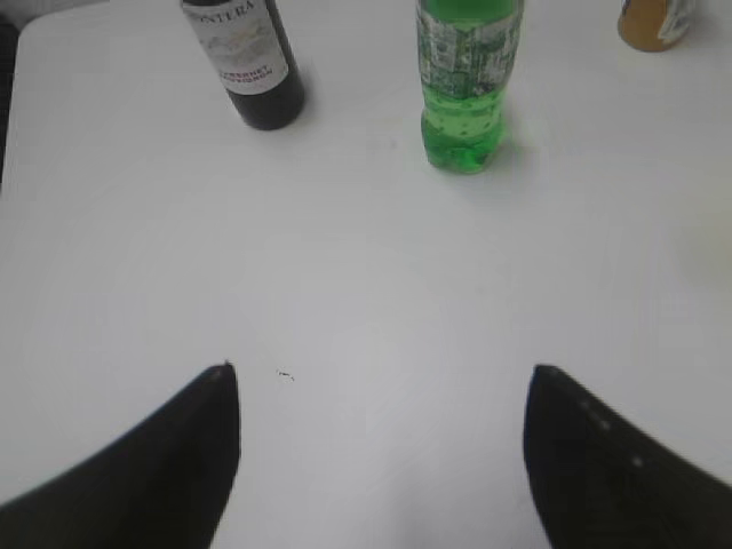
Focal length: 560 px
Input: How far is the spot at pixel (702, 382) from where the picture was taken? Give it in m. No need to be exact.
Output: 0.35 meters
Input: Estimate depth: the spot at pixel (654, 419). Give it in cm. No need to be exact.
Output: 35 centimeters
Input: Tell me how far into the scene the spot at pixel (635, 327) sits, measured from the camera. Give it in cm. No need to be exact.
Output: 37 centimeters
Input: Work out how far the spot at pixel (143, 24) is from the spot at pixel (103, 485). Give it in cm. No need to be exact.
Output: 56 centimeters
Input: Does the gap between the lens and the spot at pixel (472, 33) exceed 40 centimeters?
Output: no
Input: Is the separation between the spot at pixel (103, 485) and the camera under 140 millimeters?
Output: yes
